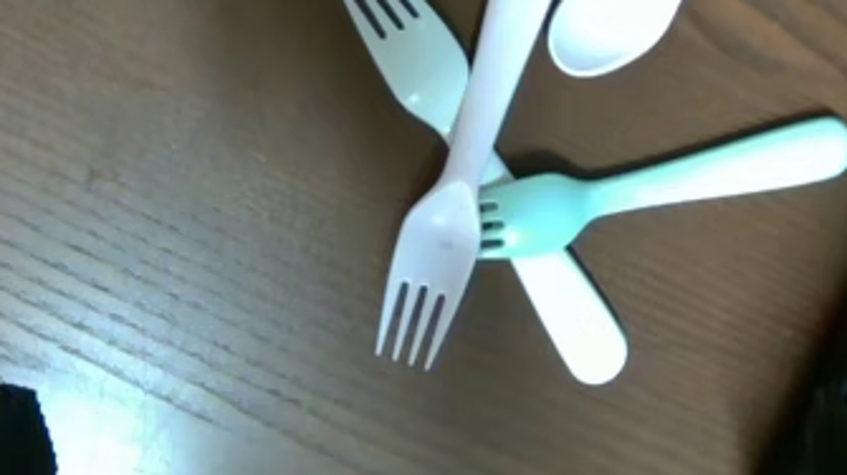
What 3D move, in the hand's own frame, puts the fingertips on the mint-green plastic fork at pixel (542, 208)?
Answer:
0.040 m to the right, 0.064 m down, 0.158 m forward
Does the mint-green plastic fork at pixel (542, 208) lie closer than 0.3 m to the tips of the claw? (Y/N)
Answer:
Y
